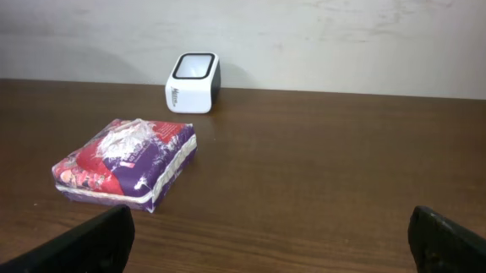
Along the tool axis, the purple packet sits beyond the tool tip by 7.4 in.
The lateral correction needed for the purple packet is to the left.
